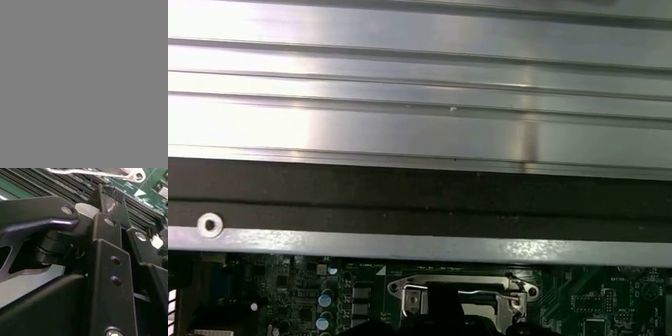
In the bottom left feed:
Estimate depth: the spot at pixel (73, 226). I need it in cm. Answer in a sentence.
The z-distance from the camera to the spot at pixel (73, 226) is 11.4 cm.
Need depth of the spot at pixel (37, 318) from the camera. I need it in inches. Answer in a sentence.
Along the camera's viewing axis, the spot at pixel (37, 318) is 2.8 in out.
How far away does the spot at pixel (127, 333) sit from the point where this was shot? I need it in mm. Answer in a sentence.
In camera coordinates, the spot at pixel (127, 333) has a depth of 71 mm.
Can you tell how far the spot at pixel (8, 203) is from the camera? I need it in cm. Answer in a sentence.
Along the camera's viewing axis, the spot at pixel (8, 203) is 10.2 cm out.
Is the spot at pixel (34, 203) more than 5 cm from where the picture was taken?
Yes.
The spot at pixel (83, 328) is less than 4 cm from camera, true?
No.
